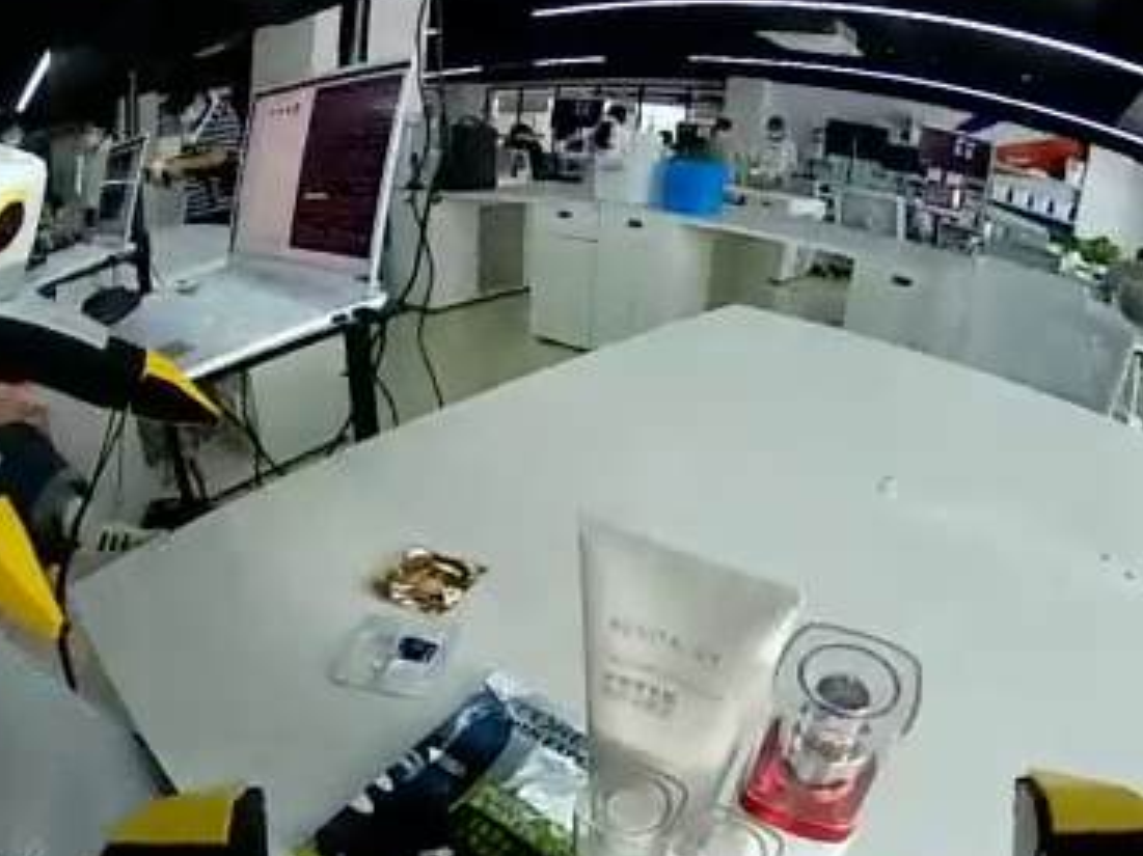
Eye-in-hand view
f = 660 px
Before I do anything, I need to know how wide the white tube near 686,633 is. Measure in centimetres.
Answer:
About 5.2 cm.
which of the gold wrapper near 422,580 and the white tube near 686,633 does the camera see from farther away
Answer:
The gold wrapper is more distant.
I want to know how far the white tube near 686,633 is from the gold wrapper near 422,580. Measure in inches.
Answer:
Just about 12.3 in.
